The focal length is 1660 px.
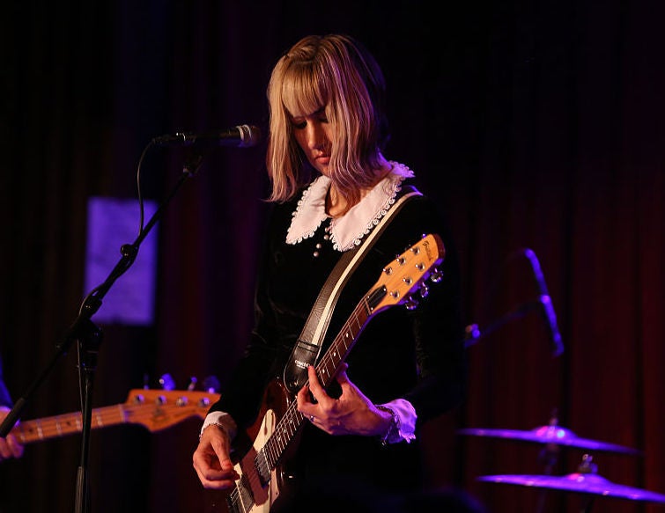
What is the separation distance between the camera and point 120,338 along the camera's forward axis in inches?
358

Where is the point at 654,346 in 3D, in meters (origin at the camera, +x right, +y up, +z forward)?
(1.53, -0.43, 7.86)

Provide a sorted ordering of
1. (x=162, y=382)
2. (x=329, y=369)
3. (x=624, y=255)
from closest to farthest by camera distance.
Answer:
(x=329, y=369) → (x=162, y=382) → (x=624, y=255)

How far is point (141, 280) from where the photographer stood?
9.24 meters

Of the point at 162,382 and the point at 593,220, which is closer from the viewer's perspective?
the point at 162,382

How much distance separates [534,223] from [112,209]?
2327 millimetres

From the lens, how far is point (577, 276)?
8.40m

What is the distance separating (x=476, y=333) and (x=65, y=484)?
3782mm

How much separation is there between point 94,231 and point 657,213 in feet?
10.2

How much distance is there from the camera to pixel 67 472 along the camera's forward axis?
8.93m

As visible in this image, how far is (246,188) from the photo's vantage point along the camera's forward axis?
907cm

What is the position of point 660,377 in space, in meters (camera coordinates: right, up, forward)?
(1.55, -0.57, 7.82)

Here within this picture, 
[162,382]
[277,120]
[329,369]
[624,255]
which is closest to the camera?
[329,369]

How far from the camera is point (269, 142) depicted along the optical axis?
5074mm

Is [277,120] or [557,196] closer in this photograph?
[277,120]

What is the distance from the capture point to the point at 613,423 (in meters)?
8.12

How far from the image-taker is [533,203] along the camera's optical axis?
8.83 m

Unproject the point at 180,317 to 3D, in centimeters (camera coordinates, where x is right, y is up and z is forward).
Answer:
(-83, -33, 898)

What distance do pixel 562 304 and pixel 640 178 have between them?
2.67 ft

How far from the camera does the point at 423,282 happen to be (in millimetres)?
3768

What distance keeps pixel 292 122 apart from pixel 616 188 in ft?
12.3

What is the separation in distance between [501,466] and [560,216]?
138cm

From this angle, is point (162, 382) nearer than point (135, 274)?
Yes
